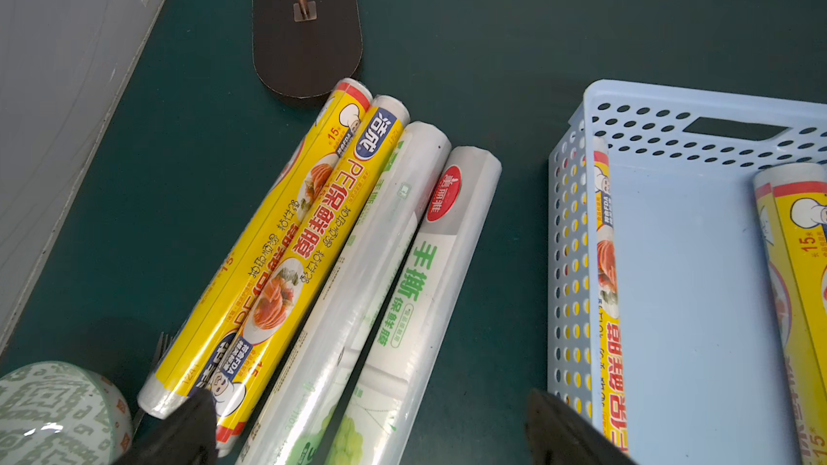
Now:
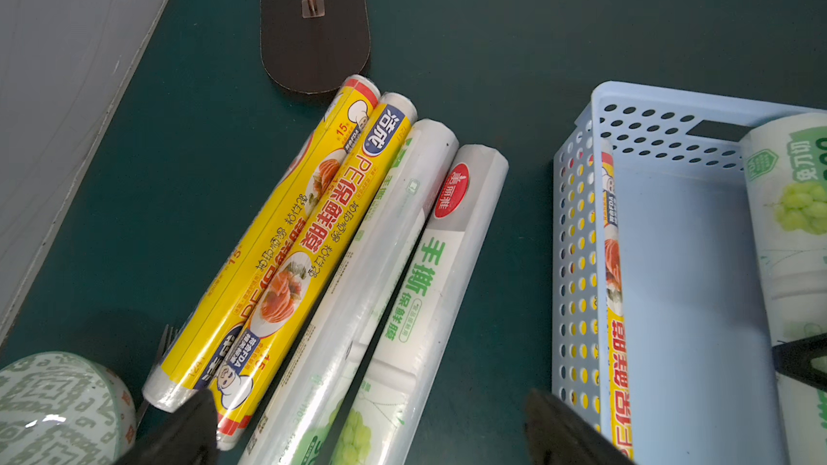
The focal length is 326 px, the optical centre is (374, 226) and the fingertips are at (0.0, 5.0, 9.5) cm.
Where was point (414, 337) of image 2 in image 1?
[406, 343]
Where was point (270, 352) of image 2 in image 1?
[263, 359]
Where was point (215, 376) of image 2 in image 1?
[209, 383]
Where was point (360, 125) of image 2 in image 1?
[352, 129]
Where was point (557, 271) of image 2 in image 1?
[552, 273]
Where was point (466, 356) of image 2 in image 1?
[460, 360]
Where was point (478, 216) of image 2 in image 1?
[470, 219]
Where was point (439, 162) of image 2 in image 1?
[430, 165]
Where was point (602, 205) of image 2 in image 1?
[595, 206]
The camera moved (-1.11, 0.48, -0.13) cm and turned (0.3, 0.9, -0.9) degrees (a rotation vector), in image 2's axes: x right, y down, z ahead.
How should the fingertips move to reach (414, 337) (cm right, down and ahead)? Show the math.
Same point in image 1: (406, 343)
Lens distortion: small
Corrected for the turn = (406, 343) rotated by (-0.3, -0.9, 0.9) degrees = (399, 345)
Parallax in x = 399 - 414 = -15 px
Pixels from centre = 399 - 374 = 25 px
Depth = (focal length × move right - pixels from centre × move ahead) / parallax = (326 × (-1.11) - 25 × (-0.13)) / (-15) = (-361.86 - (-3.25)) / (-15) = -358.61 / (-15) = 23.9 cm
Right of the camera ≈ 2.9 cm
Down from the camera ≈ 7.6 cm
Offset = (right, down, depth) - fingertips = (2.9, 7.6, 23.9) - (0.0, 5.0, 9.5) = (2.9, 2.6, 14.4) cm
Between the fingers? no
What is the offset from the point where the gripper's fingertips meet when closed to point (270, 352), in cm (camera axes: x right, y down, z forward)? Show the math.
Same point in image 1: (263, 359)
Lens distortion: small
Corrected for the turn = (263, 359) rotated by (-0.3, -0.9, 0.9) degrees = (255, 360)
Parallax in x = 255 - 270 = -15 px
Pixels from centre = 255 - 374 = -119 px
Depth = (focal length × move right - pixels from centre × move ahead) / parallax = (326 × (-1.11) - (-119) × (-0.13)) / (-15) = (-361.86 - 15.47) / (-15) = -377.33 / (-15) = 25.2 cm
Right of the camera ≈ -8.0 cm
Down from the camera ≈ 9.1 cm
Offset = (right, down, depth) - fingertips = (-8.0, 9.1, 25.2) - (0.0, 5.0, 9.5) = (-8.0, 4.1, 15.7) cm
Between the fingers? no
